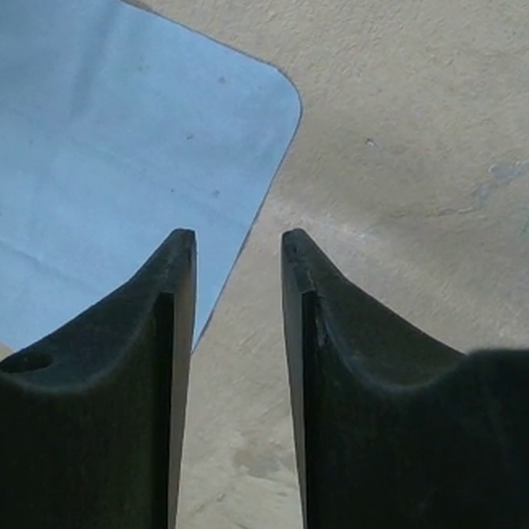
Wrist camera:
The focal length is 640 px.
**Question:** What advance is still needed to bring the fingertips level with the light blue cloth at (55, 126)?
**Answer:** 6 centimeters

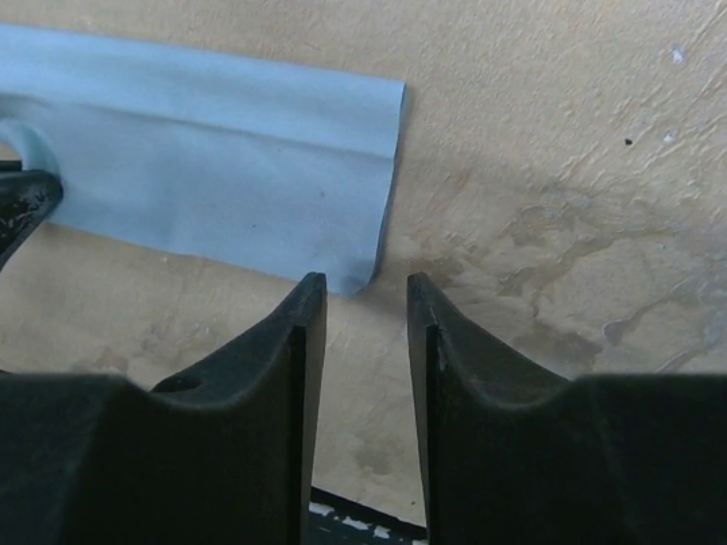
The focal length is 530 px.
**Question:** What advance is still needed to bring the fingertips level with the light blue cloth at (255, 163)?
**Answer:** 3 centimeters

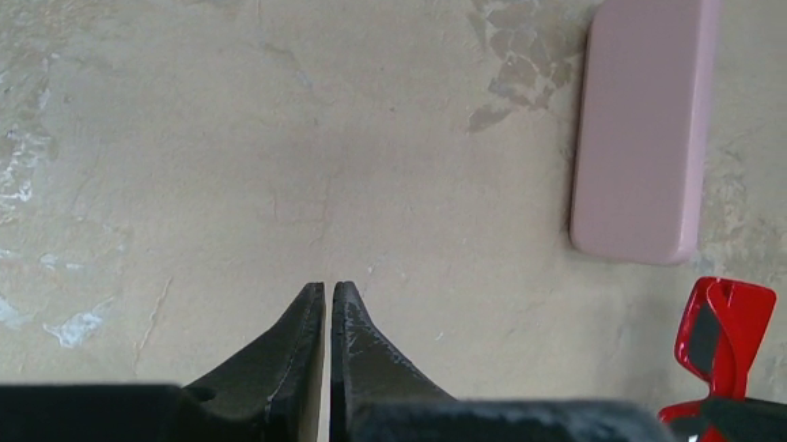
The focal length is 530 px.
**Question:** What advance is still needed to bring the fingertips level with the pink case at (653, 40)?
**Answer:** 19 centimeters

